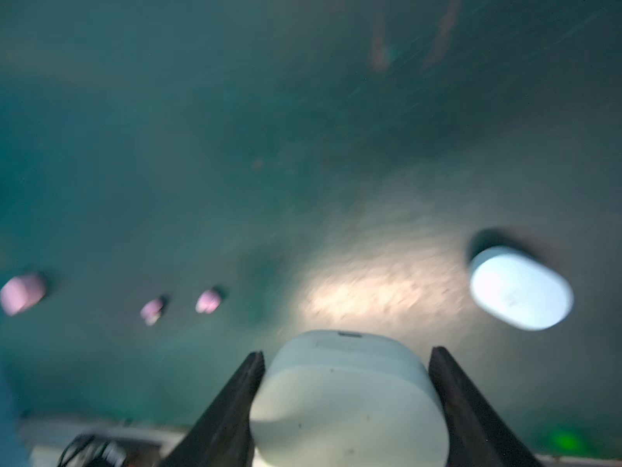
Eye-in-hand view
Query: which one closer to camera, the spot at pixel (43, 104) or the spot at pixel (159, 113)?
Result: spot at pixel (159, 113)
Query: which one closer to camera, the spot at pixel (423, 427) or the spot at pixel (60, 111)?
Result: spot at pixel (423, 427)
Query: What's the camera depth reading for the spot at pixel (238, 434) (inches)? No need to be exact. Leave out the unit.
Result: 3
Query: Depth reading at the spot at pixel (390, 414) (inches)? No need to be exact. Leave out the unit.
Result: 3
Query: Give the depth of the spot at pixel (212, 423) relative to the camera. Report lengths in inches. No need to be exact. Leave out the unit.
Result: 3
